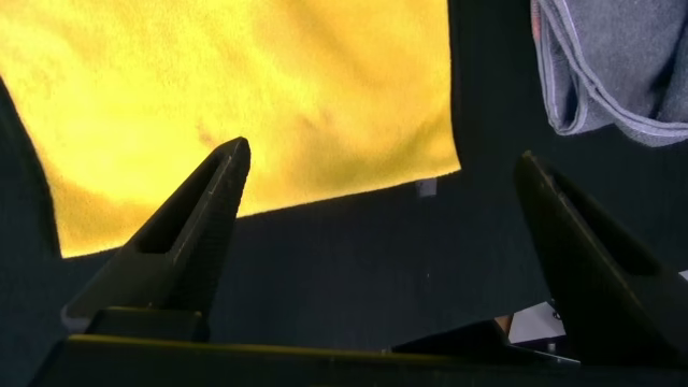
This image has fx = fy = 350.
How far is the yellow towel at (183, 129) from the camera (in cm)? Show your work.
Physical size ≈ 28.0 cm
Edges: (26, 129), (452, 129)
Apparent size = 452 - 26 = 426 px
Distance from the camera = focal length × physical size / apparent size = 350 × 28.0 / 426 = 23.0 cm
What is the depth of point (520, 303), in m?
0.367
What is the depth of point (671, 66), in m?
0.288
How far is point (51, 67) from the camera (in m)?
0.195
